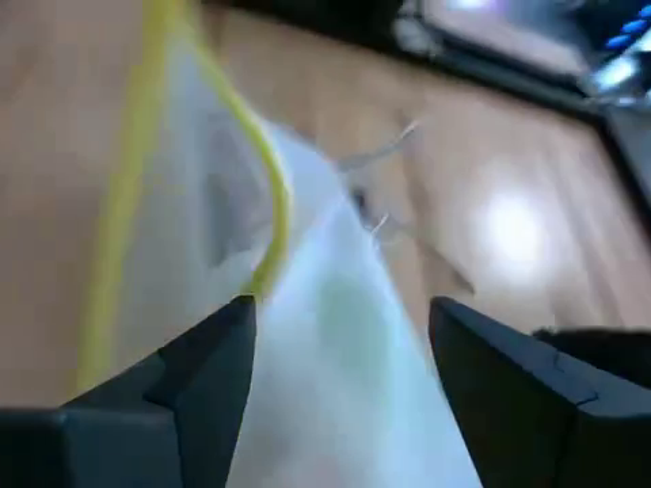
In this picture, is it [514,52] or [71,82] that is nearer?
[71,82]

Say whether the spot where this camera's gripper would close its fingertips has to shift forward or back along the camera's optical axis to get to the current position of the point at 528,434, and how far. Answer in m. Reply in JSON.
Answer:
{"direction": "back", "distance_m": 0.042}

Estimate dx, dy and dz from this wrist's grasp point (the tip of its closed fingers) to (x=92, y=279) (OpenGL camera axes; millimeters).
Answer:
(-154, -4, -163)

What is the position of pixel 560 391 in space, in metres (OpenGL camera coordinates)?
(0.033, -0.021, -0.063)

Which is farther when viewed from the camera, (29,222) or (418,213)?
(418,213)

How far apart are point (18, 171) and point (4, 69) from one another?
0.313 ft

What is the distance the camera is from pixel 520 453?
0.07 m

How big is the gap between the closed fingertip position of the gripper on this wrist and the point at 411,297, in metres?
0.26

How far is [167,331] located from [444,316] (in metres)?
0.21

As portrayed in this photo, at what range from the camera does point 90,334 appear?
0.841ft

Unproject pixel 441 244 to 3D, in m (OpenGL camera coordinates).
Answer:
(0.105, -0.001, -0.403)

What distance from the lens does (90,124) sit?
32.8cm

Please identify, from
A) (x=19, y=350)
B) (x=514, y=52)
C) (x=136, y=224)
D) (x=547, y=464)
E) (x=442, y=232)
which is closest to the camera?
(x=547, y=464)

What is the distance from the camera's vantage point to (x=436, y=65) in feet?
1.75

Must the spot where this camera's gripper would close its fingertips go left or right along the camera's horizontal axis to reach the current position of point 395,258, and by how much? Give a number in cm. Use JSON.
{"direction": "right", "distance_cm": 5.1}

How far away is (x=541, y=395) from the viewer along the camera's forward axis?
0.06 m

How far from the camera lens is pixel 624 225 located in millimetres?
530

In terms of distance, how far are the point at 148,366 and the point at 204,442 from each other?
0.01 metres

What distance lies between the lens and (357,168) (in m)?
0.41

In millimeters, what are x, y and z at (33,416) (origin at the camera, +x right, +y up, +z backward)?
(-23, -14, -34)

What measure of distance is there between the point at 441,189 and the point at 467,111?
0.14m

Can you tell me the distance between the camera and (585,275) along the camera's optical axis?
0.46 metres

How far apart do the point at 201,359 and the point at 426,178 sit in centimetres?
39.9

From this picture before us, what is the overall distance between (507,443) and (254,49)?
445 millimetres

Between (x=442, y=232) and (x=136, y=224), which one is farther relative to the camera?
(x=442, y=232)

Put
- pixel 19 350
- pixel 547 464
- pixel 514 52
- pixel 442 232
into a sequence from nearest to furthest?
pixel 547 464 < pixel 19 350 < pixel 442 232 < pixel 514 52

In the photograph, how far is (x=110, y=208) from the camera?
0.986ft
